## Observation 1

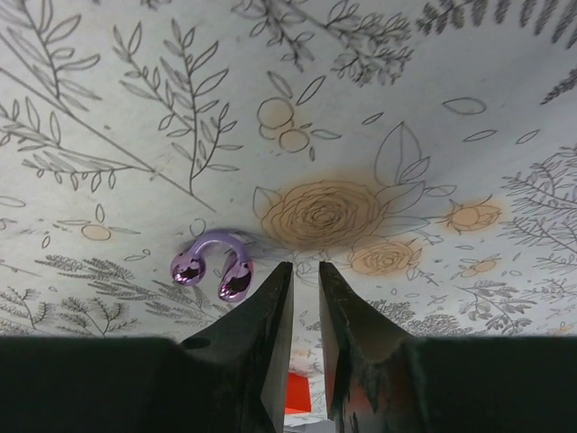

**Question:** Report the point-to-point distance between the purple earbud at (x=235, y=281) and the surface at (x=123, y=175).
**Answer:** 53 mm

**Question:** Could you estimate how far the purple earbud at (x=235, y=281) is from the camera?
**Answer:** 141 mm

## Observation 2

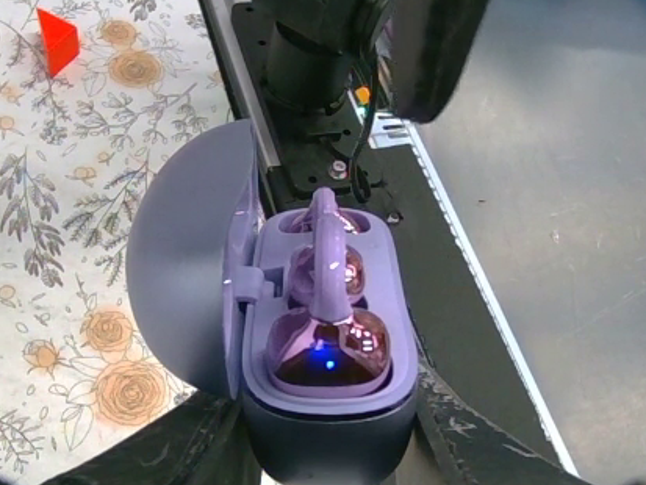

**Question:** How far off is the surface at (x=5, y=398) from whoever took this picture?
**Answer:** 368 mm

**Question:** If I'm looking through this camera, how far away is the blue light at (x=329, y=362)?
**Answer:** 95 mm

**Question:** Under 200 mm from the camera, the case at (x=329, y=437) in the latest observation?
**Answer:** yes

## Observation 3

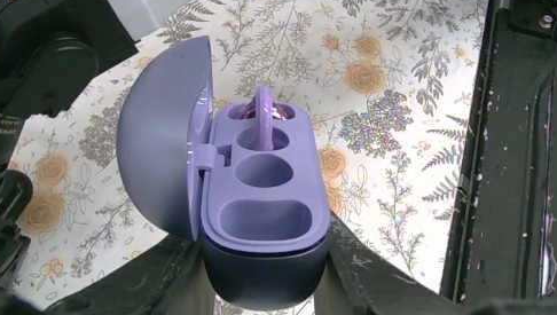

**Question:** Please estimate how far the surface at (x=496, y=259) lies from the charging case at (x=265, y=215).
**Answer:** 366 mm

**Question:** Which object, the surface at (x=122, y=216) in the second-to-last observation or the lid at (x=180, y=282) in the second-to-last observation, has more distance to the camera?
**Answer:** the surface at (x=122, y=216) in the second-to-last observation

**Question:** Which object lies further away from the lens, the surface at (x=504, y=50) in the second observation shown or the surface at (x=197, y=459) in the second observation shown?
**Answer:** the surface at (x=504, y=50) in the second observation shown

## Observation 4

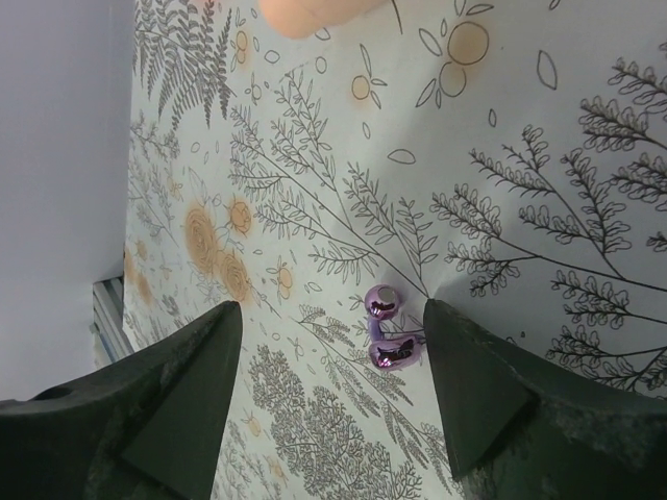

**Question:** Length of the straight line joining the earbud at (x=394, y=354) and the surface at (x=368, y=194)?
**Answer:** 58 mm

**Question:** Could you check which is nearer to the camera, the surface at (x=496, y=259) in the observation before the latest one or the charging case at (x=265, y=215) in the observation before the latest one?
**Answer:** the charging case at (x=265, y=215) in the observation before the latest one

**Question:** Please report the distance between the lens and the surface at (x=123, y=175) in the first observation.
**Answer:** 113 mm

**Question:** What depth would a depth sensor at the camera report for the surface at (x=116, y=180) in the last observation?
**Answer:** 456 mm

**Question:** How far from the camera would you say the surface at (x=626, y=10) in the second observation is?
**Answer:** 714 mm

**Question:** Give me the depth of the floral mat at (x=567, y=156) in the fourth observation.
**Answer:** 110 mm

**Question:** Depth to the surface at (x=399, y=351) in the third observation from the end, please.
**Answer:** 101 mm

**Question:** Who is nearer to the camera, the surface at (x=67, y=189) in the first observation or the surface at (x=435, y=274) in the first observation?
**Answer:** the surface at (x=67, y=189) in the first observation

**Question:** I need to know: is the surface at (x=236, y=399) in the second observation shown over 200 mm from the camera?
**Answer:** no

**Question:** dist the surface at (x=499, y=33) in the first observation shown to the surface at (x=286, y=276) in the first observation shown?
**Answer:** 86 mm

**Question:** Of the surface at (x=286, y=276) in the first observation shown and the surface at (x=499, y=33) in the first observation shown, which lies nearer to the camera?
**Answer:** the surface at (x=499, y=33) in the first observation shown

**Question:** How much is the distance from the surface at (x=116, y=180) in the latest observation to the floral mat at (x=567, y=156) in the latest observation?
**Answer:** 446 mm

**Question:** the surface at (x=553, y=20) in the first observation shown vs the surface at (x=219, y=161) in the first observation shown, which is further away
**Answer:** the surface at (x=219, y=161) in the first observation shown

